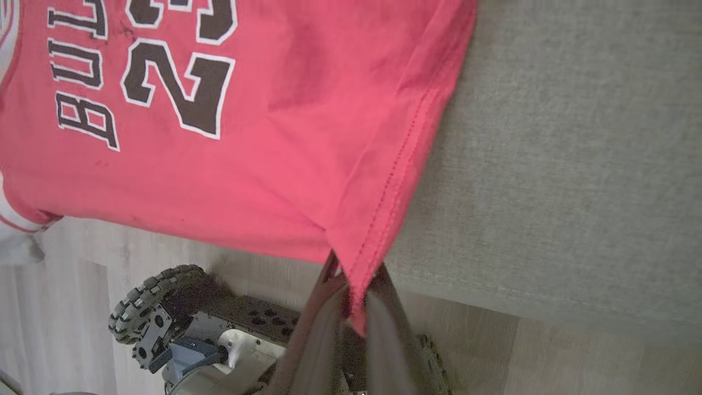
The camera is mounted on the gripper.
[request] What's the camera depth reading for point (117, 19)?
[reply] 181mm
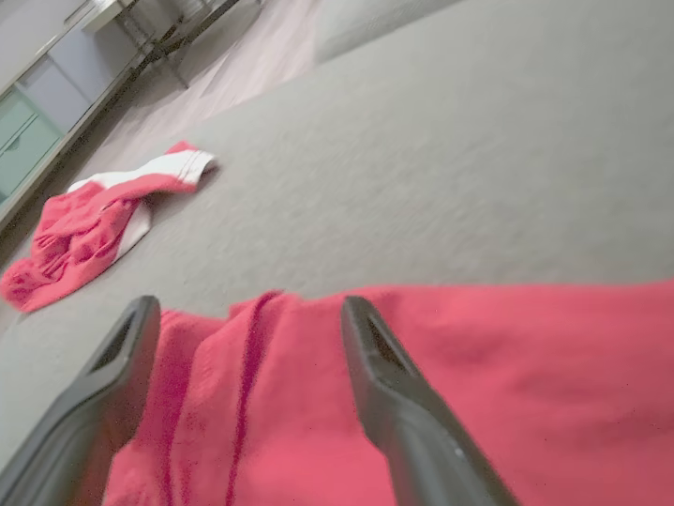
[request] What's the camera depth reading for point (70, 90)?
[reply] 2119mm
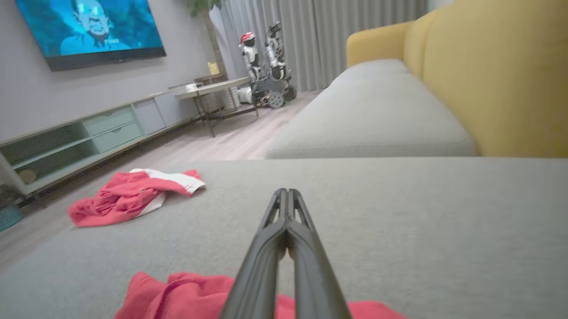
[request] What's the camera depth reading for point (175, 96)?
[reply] 2178mm
